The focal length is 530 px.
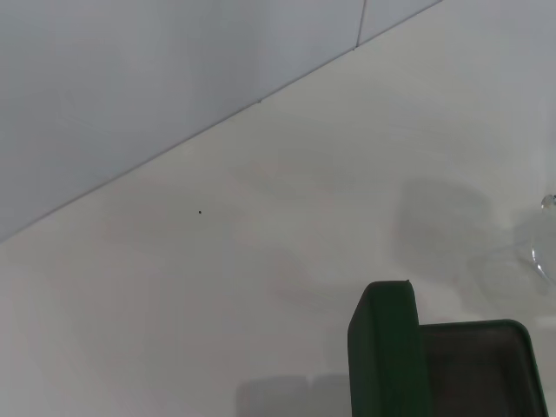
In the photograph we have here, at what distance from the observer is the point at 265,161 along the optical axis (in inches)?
17.30

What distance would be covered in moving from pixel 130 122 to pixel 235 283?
14.0cm

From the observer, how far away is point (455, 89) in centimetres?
52.7

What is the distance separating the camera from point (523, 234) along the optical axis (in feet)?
1.31

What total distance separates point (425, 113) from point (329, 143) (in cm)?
10.6

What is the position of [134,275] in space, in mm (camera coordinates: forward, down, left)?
(354, 43, 92)

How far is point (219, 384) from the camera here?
30.8cm

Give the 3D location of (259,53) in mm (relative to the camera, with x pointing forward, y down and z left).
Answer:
(448, -134, 11)

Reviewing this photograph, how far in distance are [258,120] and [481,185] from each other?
197mm

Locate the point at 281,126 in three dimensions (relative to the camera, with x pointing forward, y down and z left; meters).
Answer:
(0.472, -0.076, -0.008)

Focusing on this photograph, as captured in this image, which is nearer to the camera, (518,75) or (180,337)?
(180,337)

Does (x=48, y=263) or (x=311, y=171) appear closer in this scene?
(x=48, y=263)

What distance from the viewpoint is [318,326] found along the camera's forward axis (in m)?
0.34

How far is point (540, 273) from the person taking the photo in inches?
14.82

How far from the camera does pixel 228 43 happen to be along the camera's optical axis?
411 millimetres

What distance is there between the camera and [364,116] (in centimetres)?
48.9

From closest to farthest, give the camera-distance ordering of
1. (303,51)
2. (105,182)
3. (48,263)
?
(48,263) < (105,182) < (303,51)

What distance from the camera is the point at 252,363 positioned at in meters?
0.32

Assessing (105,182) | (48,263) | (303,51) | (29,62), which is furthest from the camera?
(303,51)

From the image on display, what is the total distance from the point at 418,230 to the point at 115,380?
233mm

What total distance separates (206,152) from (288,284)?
0.480 feet

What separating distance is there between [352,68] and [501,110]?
14.9 cm

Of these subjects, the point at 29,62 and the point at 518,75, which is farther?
the point at 518,75
